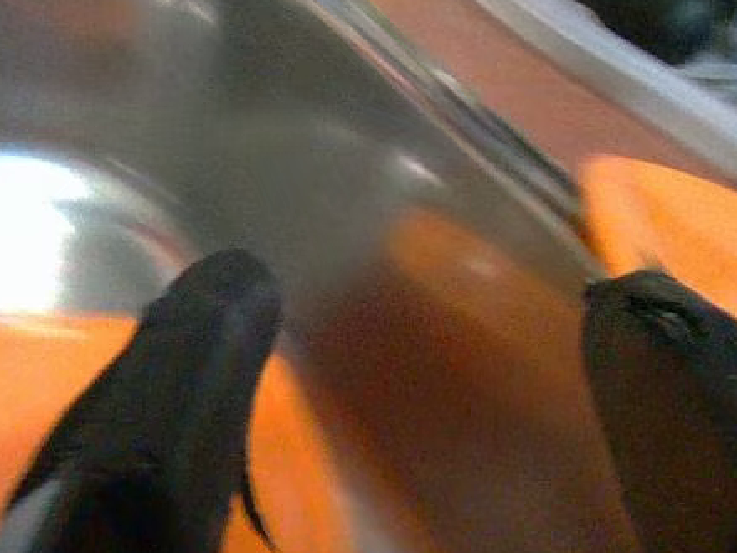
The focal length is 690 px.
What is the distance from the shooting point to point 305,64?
0.27 metres

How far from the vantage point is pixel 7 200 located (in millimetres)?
307

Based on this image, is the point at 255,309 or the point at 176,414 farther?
the point at 255,309

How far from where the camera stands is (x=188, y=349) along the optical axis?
0.07 meters

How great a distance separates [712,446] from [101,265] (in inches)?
11.62

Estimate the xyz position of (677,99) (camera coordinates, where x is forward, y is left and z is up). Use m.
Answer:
(0.331, -0.153, 0.087)

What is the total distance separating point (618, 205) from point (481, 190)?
60mm

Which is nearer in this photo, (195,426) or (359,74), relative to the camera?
(195,426)

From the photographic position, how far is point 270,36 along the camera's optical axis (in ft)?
0.89

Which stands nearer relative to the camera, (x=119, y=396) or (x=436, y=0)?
(x=119, y=396)

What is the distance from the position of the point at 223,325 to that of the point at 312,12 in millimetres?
214

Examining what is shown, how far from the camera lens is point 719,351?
75 mm

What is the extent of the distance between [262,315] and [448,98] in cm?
18.2

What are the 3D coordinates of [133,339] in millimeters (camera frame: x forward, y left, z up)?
(76, 26, -7)

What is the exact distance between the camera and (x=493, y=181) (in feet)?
0.76

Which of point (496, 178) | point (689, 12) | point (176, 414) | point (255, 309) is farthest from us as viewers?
point (689, 12)

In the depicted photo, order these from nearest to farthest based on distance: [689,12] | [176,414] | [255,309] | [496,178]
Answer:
[176,414] → [255,309] → [496,178] → [689,12]

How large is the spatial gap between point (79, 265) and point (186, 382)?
0.27 m

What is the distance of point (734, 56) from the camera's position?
1.438 ft

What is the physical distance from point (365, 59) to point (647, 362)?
198mm

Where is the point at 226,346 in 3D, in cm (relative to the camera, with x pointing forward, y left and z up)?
(7.6, 1.6, -0.8)

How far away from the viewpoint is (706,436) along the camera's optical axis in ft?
0.23

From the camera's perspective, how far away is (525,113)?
28.5cm
